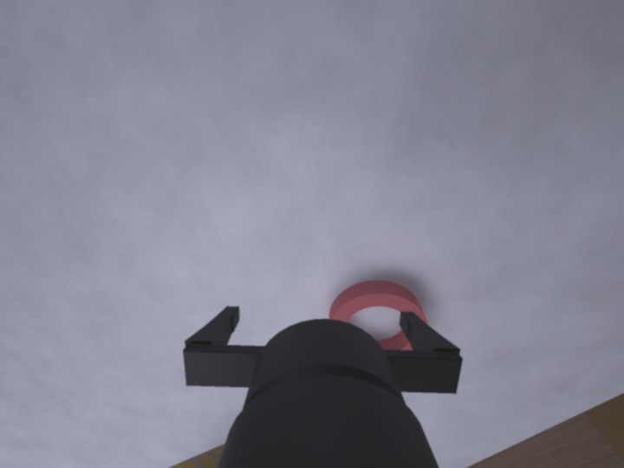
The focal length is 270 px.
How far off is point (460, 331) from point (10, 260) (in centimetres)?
55.2

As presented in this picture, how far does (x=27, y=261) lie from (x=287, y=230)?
324 millimetres

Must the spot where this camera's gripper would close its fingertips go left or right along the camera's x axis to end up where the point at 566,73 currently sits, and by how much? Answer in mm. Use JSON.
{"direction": "right", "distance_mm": 190}

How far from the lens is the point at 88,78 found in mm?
233

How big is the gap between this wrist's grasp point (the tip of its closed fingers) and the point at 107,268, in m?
0.289

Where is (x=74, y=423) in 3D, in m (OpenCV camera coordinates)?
(-0.423, 0.337, 0.478)

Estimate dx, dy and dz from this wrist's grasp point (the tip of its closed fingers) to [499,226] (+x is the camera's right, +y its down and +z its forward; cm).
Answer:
(17.9, -6.1, 8.6)

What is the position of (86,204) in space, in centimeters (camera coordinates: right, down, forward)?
(-24.0, -3.2, 28.7)

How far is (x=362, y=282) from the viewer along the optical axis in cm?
30.3

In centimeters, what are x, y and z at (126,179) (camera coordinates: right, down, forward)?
(-18.7, -5.5, 27.1)

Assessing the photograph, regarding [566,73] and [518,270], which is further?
[518,270]

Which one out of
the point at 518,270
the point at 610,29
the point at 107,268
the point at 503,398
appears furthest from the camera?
the point at 503,398

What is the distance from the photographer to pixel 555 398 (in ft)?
1.187

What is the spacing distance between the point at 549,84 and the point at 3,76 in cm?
46.1

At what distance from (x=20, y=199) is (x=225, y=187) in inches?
9.06

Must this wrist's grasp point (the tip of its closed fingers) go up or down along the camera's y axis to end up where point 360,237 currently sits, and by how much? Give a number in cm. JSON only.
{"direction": "up", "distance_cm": 5.0}

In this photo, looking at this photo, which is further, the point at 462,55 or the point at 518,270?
the point at 518,270

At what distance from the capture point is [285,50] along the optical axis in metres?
0.214

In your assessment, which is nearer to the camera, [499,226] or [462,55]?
[462,55]

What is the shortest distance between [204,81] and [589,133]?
0.325 meters

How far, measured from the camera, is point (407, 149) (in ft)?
0.785

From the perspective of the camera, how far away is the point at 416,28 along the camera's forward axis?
20.2 cm

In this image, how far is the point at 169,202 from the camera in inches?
10.97

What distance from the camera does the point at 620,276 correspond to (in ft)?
0.910

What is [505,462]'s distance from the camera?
155.1 centimetres

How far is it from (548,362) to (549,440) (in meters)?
1.745

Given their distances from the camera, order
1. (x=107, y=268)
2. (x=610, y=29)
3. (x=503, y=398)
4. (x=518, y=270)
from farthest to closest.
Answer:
(x=503, y=398) > (x=107, y=268) > (x=518, y=270) > (x=610, y=29)
